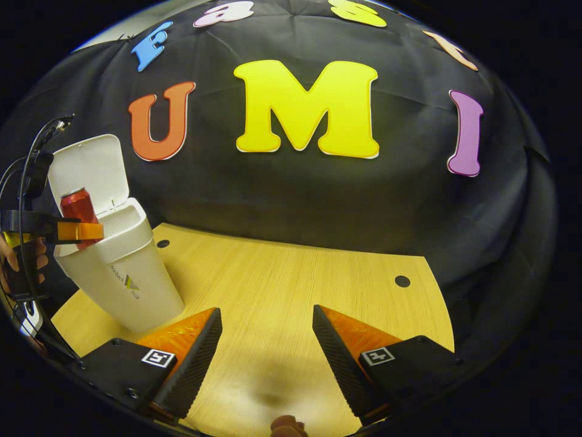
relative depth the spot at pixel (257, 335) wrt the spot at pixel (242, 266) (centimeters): -19
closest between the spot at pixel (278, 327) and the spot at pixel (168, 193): spot at pixel (278, 327)
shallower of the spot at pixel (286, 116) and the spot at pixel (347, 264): spot at pixel (286, 116)
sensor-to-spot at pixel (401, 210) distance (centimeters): 48
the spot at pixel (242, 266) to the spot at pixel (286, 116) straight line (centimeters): 46
